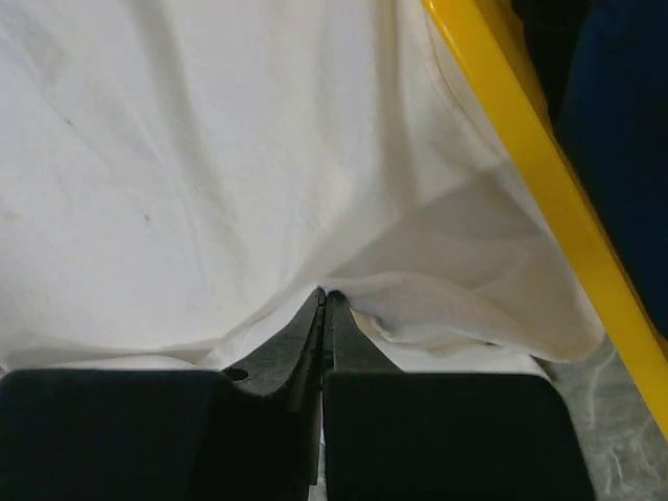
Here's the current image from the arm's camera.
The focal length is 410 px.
The actual distance between the spot at 169,51 and the spot at 10,318 is close to 399 mm.
The actual distance between the spot at 586,163 and the spot at 503,286 is close to 96 mm.
The actual distance between the spot at 341,217 and the spot at 348,40 is close to 89 mm.
